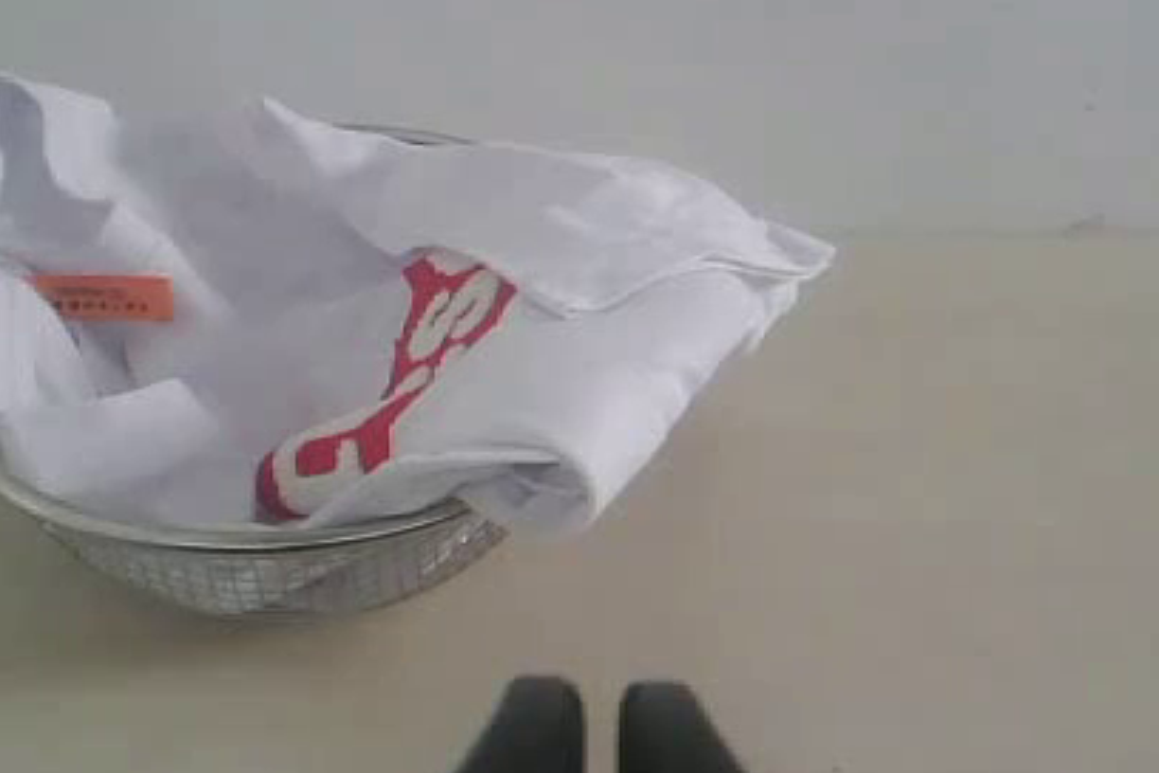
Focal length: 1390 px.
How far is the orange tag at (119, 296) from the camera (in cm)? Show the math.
Physical size: about 4.0 cm
Opposite edges: (46, 296), (171, 296)
Size in the image = 171 - 46 = 125 px
Depth = focal length * physical size / size in the image = 1390 * 4.0 / 125 = 44.5 cm
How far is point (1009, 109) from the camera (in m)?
0.67
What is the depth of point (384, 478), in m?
0.35
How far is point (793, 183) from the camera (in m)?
0.68
